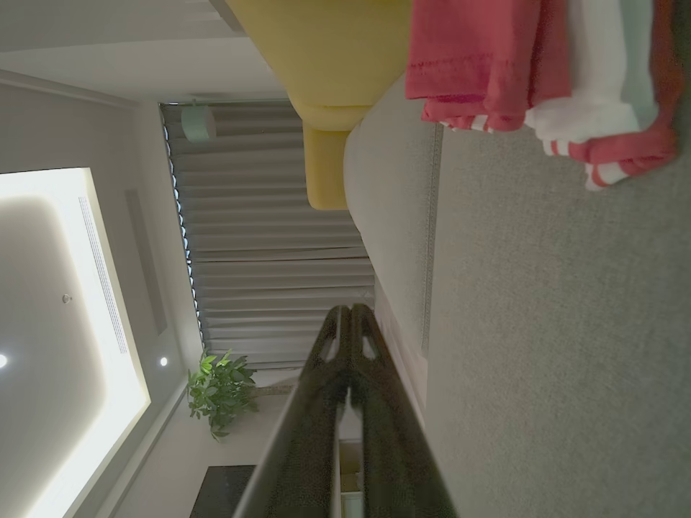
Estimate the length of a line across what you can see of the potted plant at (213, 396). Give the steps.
Real span ≈ 58.1 cm
Edge pixels: (188, 401), (251, 390)
Span in pixels = √((251 - 188)² + (401 - 390)²) = 64 px
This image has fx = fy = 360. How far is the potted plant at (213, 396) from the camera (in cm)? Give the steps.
Distance = focal length × real span / span in pixels = 360 × 58.1 / 64 = 326.8 cm
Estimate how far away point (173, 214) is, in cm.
350.5
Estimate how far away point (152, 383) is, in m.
3.509
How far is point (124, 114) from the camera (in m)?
3.072
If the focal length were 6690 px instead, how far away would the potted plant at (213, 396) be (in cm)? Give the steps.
Distance = focal length × real span / span in pixels = 6690 × 58.1 / 64 = 6073.3 cm
